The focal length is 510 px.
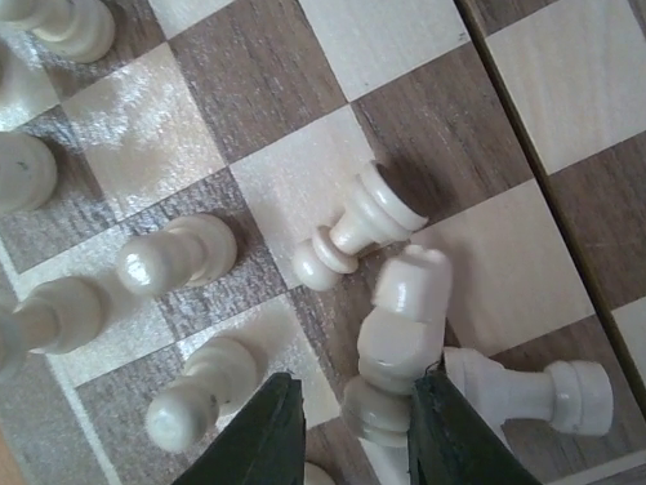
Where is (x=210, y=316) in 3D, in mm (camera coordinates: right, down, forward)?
(-25, 17, 118)

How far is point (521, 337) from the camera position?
0.343ft

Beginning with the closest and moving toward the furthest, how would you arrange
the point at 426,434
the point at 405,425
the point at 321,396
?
the point at 426,434, the point at 405,425, the point at 321,396

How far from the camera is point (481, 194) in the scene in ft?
0.335

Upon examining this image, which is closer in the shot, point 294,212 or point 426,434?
point 426,434

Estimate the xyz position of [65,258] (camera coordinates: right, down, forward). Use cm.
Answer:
(-6.1, 0.4, 12.3)

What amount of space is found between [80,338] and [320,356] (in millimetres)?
55

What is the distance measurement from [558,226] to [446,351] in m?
0.035

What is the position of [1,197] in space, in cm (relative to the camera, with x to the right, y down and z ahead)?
(-6.8, -1.0, 10.9)

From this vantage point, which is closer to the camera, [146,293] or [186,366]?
[146,293]

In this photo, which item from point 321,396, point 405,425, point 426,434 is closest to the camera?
point 426,434

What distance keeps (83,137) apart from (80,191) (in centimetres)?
1.3

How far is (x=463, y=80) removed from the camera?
0.100 meters

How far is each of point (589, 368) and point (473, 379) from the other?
0.024 m

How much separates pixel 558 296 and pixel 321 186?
54mm

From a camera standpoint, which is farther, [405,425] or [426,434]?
[405,425]

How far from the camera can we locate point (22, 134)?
0.382ft

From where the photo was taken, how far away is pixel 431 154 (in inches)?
4.05

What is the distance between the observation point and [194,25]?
0.109 metres

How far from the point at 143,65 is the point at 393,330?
0.079 m

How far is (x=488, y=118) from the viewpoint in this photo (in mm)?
100

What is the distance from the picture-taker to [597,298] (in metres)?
0.101

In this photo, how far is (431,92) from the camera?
0.332 ft
